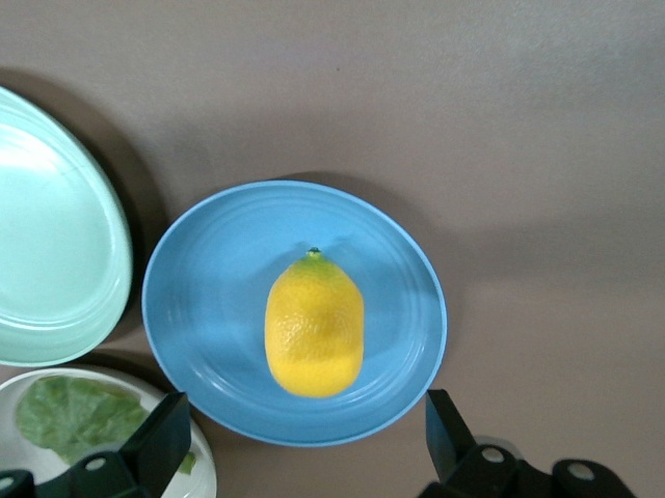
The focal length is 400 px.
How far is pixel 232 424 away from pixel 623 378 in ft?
0.941

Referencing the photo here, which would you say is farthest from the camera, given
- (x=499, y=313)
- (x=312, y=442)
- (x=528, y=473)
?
(x=312, y=442)

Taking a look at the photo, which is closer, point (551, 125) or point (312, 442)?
point (551, 125)

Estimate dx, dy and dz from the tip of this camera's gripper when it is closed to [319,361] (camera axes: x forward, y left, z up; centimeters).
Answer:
(5.8, -0.2, -0.2)

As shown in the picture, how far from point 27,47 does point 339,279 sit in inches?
9.18

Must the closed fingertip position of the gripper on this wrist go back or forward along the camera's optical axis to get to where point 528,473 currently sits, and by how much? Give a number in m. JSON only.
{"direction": "back", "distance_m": 0.061}

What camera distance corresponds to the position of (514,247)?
0.838 feet

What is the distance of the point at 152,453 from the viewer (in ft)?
0.389

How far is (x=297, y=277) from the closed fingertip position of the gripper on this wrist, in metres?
0.079

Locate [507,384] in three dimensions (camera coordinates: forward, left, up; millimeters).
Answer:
(294, -127, -98)

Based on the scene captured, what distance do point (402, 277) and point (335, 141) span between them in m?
0.094

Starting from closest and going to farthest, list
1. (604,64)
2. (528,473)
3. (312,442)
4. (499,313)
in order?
(528,473)
(604,64)
(499,313)
(312,442)

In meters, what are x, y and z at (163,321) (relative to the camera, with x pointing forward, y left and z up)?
(0.277, 0.118, -0.049)

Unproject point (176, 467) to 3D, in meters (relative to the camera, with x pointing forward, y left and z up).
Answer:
(0.137, 0.055, -0.075)

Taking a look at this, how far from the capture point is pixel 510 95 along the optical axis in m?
0.224

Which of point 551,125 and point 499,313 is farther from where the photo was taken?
point 499,313

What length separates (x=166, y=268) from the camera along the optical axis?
263 millimetres

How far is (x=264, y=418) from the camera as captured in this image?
0.306m

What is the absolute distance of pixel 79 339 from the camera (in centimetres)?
29.4

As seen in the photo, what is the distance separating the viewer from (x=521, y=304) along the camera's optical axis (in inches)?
10.60

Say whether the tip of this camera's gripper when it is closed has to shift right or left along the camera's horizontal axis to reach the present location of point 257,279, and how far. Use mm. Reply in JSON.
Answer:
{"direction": "left", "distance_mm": 42}

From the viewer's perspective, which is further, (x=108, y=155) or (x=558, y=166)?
(x=108, y=155)

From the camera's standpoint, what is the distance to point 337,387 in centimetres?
23.2

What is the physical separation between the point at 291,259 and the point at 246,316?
0.056m

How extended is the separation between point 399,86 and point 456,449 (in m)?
0.189

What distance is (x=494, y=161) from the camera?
0.238 m

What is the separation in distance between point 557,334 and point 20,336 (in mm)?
396
